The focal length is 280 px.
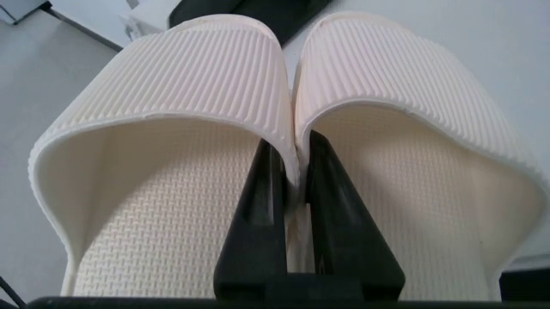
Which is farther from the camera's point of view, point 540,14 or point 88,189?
point 540,14

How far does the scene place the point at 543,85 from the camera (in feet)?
1.039

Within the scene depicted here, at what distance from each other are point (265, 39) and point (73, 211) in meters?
0.130

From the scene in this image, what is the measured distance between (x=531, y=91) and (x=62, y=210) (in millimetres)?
439

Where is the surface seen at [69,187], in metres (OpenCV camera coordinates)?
(-0.090, 0.015, 0.122)

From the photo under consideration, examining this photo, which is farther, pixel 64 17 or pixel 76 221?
pixel 64 17

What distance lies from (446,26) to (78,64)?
5.794ft

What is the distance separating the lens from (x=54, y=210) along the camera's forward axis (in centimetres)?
11.5

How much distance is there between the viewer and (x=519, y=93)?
313 millimetres

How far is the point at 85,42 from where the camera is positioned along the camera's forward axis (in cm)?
157.2

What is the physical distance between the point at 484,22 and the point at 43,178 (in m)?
0.485

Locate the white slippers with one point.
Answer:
(198, 94)

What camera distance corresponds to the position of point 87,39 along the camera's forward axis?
157.5 cm

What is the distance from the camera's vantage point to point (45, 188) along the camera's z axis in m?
0.111

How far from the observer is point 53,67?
1.546 m

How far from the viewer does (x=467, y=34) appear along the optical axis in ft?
1.172

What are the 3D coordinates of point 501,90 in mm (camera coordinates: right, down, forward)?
(260, -72, 315)
